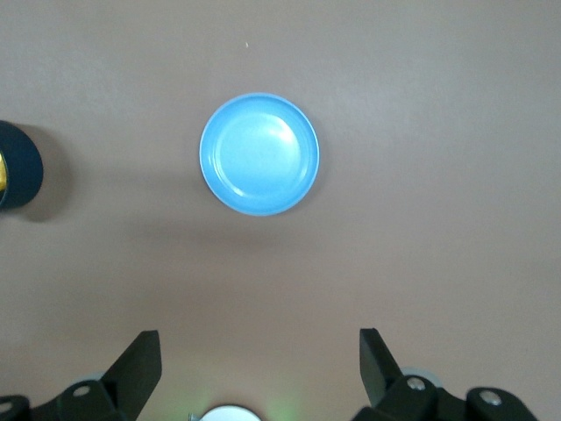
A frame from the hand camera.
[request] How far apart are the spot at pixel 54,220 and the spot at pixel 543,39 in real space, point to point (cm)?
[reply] Around 87.5cm.
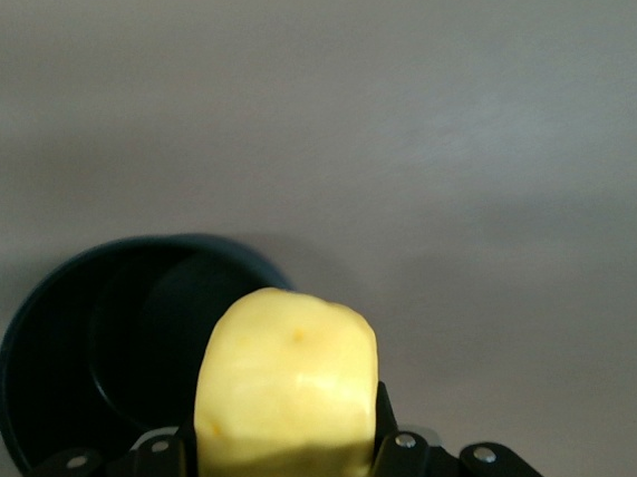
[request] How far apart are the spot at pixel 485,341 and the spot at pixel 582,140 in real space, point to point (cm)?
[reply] Around 16.1cm.
